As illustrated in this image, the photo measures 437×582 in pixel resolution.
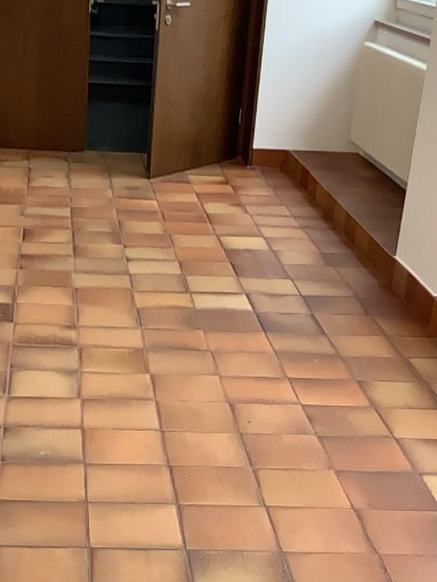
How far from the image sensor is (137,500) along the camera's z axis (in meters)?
3.17

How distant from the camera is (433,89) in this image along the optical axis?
4860 mm

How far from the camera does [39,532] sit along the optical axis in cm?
293

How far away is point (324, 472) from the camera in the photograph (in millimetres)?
3444

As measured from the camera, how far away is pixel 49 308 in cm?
467

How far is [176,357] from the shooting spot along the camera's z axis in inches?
168

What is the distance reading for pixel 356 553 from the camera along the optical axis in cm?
299
